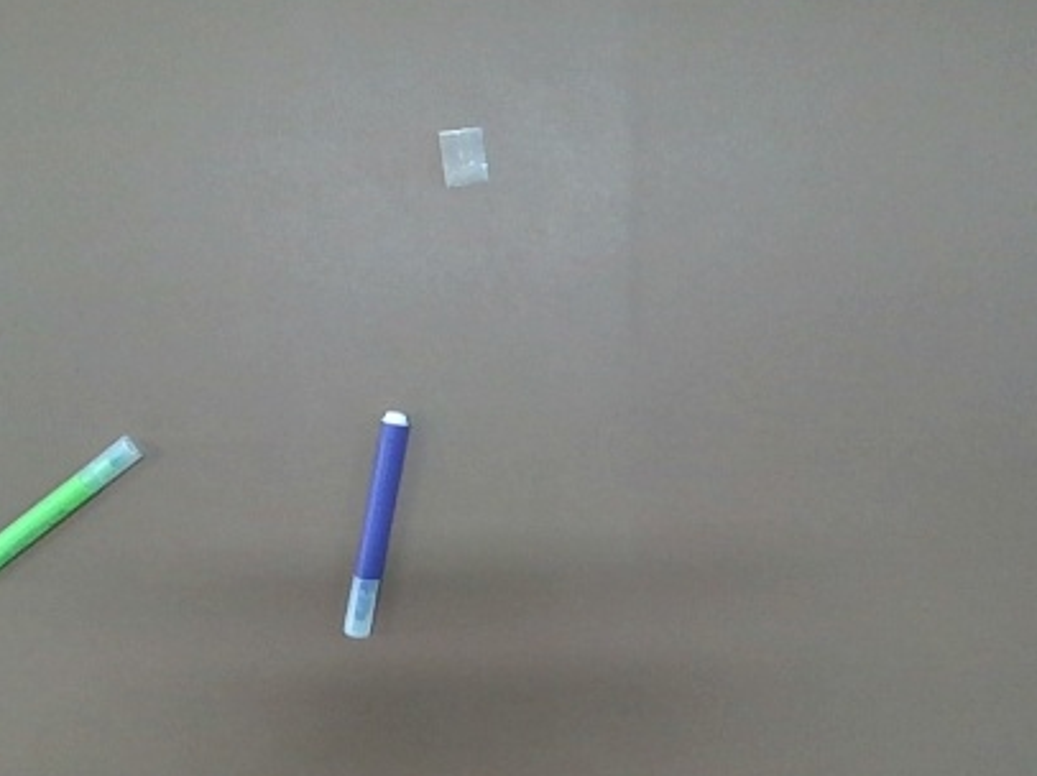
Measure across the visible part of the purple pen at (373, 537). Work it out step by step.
Actual span ~ 13.4 cm
Endpoints: (355, 637), (398, 411)
Span in pixels = sqrt((398 - 355)**2 + (637 - 411)**2) = 230 px
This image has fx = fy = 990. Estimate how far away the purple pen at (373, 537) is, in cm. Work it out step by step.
Depth = focal length * actual span / span in pixels = 990 * 13.4 / 230 = 57.7 cm
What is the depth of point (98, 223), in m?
0.557
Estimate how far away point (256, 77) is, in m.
0.543
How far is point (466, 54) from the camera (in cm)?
53.7
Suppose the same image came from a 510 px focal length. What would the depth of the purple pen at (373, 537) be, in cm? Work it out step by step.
Depth = focal length * actual span / span in pixels = 510 * 13.4 / 230 = 29.7 cm
